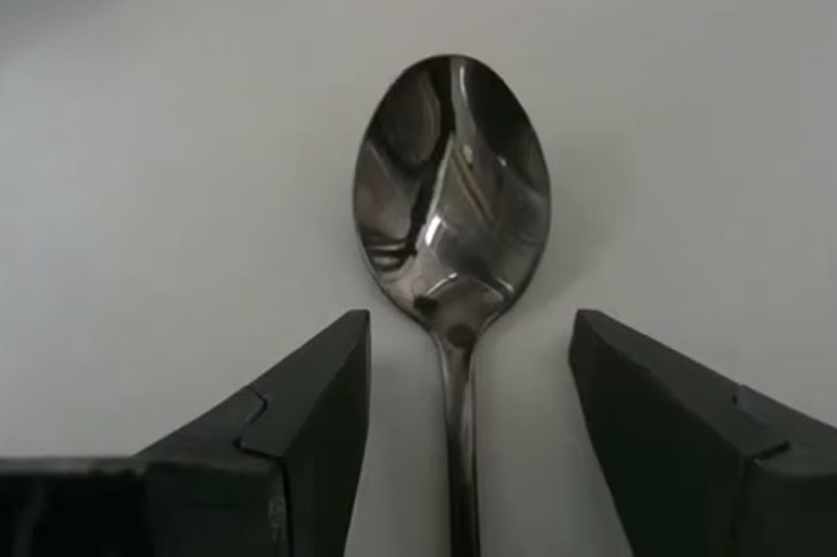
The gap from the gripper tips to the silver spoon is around 3.0 cm.
